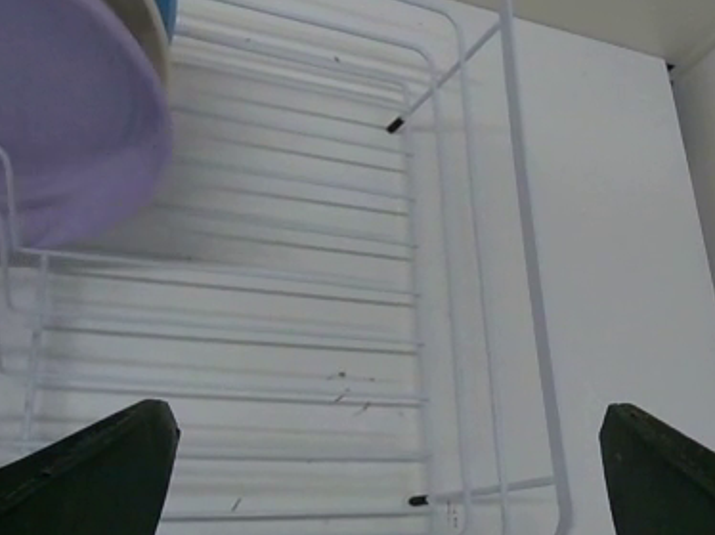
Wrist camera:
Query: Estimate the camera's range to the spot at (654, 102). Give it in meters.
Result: 0.596 meters
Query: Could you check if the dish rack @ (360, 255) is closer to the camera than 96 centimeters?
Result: yep
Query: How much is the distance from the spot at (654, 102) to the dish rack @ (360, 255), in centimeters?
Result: 30.8 centimeters
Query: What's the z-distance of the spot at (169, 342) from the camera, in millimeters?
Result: 385 millimeters
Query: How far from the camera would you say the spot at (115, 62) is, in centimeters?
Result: 26.5 centimeters
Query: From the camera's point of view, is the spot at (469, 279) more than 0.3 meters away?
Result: yep
